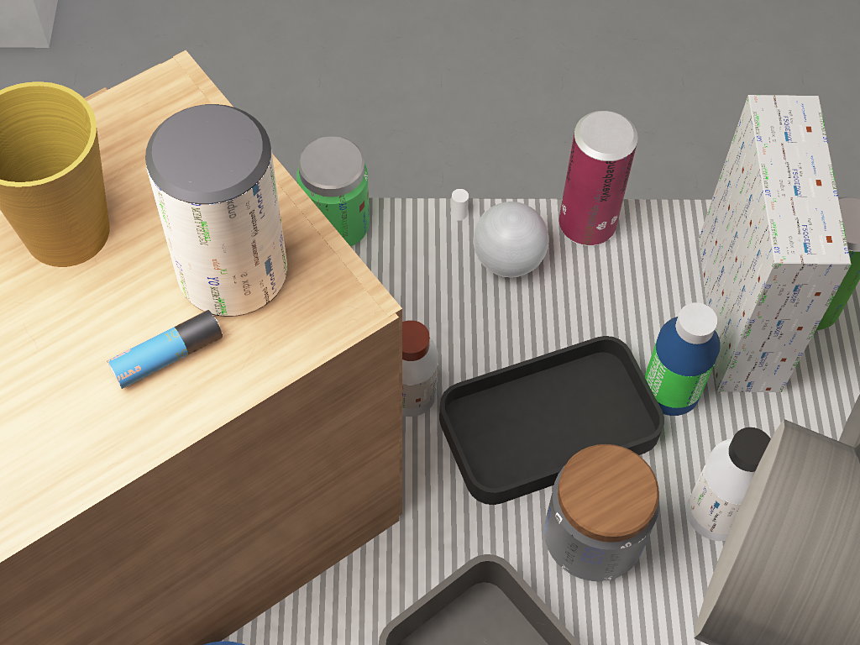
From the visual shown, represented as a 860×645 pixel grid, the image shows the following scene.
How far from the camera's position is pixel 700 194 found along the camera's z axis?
2.038 meters

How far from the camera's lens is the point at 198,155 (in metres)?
0.686

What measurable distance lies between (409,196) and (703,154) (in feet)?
1.553

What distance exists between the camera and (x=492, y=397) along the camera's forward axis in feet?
3.645

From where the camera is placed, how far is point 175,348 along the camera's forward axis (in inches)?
29.48

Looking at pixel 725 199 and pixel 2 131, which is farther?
pixel 725 199

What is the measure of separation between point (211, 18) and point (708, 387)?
4.478ft

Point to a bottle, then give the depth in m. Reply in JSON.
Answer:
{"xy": [725, 483], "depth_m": 0.975}

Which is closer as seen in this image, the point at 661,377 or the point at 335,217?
the point at 661,377

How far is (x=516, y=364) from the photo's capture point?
110.3cm

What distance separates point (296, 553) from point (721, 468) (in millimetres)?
321

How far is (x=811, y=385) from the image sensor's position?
112.6 cm

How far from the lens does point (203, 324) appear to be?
75.4 centimetres

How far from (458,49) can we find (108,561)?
154.1 centimetres

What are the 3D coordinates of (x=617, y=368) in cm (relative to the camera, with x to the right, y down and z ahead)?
(16.1, 3.9, 112.8)

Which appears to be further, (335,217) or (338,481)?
(335,217)

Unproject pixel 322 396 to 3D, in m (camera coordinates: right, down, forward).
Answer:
(-0.065, 0.045, 0.795)

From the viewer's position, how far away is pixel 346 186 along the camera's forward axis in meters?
1.109

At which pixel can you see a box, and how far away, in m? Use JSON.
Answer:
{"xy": [772, 243], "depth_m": 0.956}
